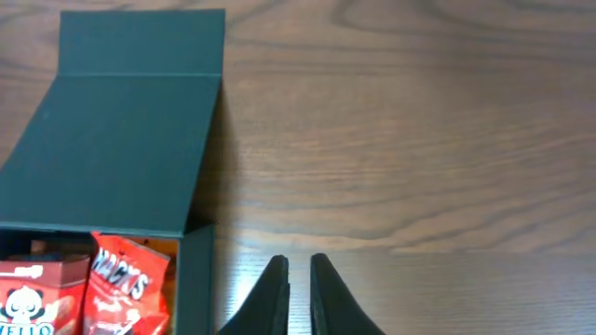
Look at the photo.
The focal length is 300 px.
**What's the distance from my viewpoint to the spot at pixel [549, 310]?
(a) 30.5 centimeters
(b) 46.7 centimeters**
a

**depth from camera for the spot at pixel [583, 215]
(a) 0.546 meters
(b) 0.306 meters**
b

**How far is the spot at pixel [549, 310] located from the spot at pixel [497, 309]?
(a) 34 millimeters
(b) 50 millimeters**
b

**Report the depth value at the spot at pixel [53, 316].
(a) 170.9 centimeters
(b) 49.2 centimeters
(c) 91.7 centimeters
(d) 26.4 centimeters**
d

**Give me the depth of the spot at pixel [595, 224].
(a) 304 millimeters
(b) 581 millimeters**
a

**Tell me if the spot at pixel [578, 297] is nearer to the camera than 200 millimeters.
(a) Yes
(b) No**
b

